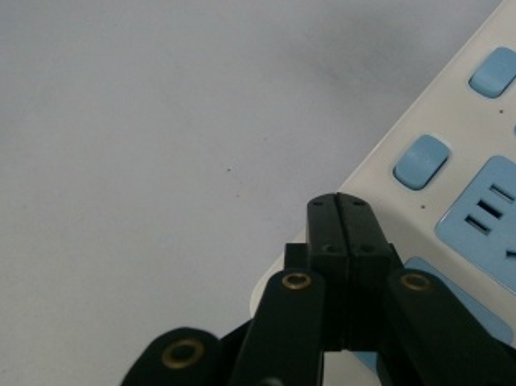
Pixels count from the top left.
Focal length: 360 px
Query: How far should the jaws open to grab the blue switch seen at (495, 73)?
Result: 1.1 centimeters
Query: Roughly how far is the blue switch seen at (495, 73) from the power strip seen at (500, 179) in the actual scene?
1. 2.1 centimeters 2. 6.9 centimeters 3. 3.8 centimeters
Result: 3
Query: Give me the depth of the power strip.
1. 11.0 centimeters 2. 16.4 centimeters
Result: 1
